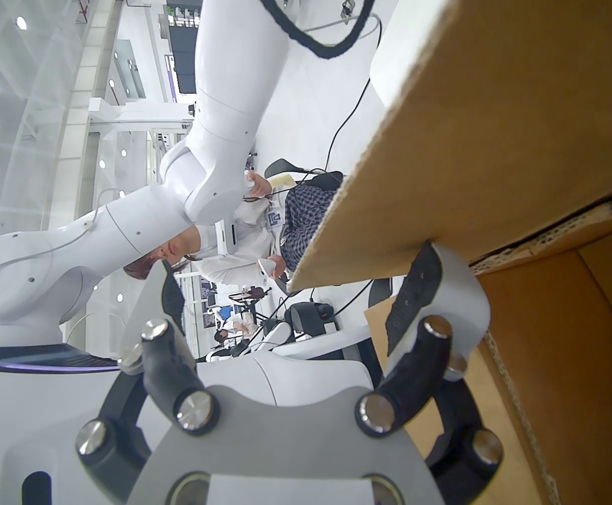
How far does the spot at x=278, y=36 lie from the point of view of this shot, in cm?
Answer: The depth is 19.7 cm.
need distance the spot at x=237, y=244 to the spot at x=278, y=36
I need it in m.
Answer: About 0.808 m.
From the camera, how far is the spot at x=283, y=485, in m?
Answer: Estimated at 0.046 m.
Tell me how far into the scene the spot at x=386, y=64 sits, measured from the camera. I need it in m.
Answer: The camera is 0.371 m from the spot at x=386, y=64.
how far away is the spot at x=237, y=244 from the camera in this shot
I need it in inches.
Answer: The spot at x=237, y=244 sits about 37.3 in away.
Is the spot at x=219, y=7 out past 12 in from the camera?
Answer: No.
